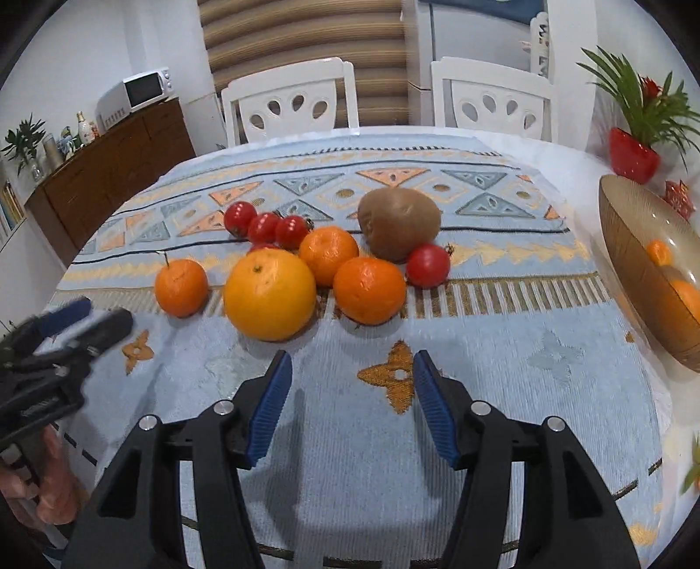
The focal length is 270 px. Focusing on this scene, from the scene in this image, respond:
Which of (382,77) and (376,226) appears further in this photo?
(382,77)

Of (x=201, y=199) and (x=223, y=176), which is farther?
(x=223, y=176)

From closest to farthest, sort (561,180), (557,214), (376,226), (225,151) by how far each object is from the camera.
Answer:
(376,226)
(557,214)
(561,180)
(225,151)

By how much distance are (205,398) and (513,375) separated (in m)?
0.182

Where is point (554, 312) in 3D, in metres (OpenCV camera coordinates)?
(0.142, 0.016, 0.149)

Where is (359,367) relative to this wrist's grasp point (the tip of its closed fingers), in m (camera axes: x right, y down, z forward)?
(0.004, 0.007, 0.017)

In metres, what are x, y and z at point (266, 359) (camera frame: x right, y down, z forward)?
(-0.051, 0.042, 0.155)

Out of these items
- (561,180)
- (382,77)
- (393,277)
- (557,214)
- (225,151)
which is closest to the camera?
(393,277)

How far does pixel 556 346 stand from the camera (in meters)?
0.133

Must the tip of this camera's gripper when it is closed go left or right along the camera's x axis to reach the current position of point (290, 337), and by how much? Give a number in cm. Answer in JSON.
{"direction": "left", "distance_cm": 3.8}

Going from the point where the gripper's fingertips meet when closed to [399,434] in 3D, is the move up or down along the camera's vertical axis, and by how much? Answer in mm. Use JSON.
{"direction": "down", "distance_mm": 35}

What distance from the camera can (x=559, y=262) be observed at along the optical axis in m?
0.177

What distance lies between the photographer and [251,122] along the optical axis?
606 mm

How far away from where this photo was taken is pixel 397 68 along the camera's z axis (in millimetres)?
1209

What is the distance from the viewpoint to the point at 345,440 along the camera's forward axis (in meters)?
0.119

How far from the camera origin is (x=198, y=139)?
5.038ft

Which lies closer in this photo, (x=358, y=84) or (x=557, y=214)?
(x=557, y=214)

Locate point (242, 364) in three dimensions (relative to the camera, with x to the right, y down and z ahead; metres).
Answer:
(-0.067, 0.047, 0.153)

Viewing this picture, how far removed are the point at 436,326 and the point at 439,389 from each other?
0.074 meters

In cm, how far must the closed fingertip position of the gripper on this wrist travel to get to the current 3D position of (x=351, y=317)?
3.2

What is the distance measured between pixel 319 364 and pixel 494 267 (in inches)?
5.62

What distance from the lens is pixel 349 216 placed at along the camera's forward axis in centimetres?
24.2

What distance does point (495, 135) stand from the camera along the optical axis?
1.454ft

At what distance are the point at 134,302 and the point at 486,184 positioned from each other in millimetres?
389

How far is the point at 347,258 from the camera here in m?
0.172

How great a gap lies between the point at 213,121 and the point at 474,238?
2022 mm

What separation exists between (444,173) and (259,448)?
30.5 cm
